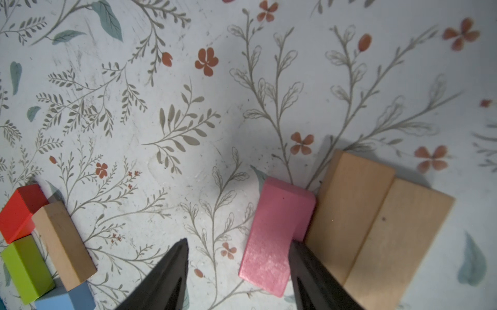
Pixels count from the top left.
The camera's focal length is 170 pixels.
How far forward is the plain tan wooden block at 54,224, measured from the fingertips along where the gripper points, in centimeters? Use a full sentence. For the fingertips to be even with the plain tan wooden block at 54,224, the arm must advance 5.0 cm.
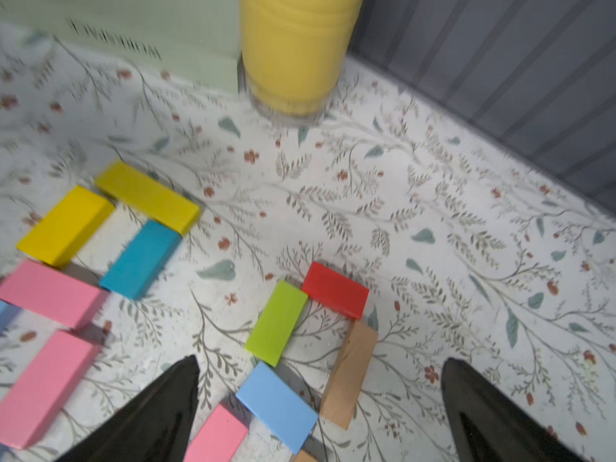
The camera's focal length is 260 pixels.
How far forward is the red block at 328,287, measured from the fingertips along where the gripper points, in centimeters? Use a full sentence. For the fingertips to be even with the red block at 328,287, the arm must advance 12.9 cm.
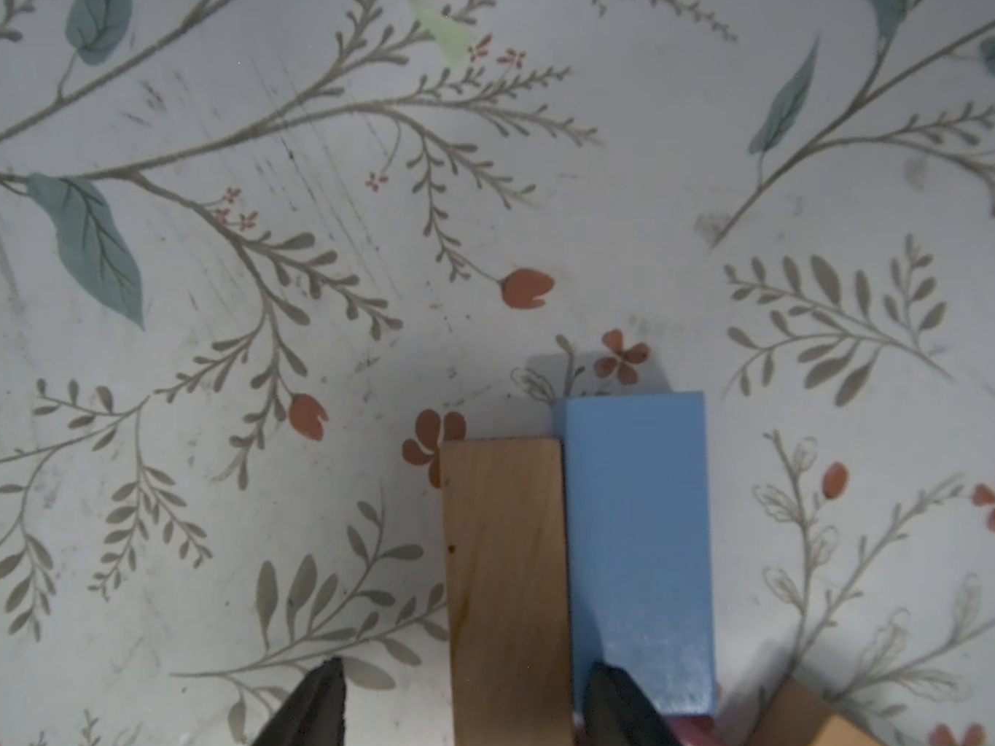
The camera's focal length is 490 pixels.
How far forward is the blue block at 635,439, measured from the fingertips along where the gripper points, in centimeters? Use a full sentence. For the fingertips to be even with the blue block at 635,439, the arm must advance 2.5 cm.
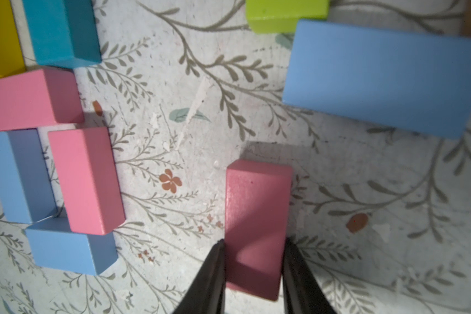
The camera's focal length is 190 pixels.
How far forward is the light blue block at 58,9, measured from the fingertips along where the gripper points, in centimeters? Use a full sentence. For the fingertips to be even with the light blue block at 58,9, the arm must advance 4.7 cm.
